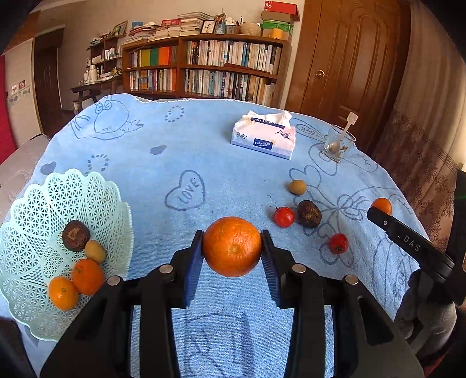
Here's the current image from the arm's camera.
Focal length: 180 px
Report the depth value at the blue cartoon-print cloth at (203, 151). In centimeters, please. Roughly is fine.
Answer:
That's 33 cm.
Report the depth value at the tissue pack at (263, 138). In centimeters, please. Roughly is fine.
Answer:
That's 33 cm.
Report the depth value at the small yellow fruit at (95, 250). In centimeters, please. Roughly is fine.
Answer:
That's 15 cm.
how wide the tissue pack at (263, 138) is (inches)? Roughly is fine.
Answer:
roughly 5 in
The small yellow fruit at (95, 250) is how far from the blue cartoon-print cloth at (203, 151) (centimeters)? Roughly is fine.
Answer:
Approximately 25 cm.
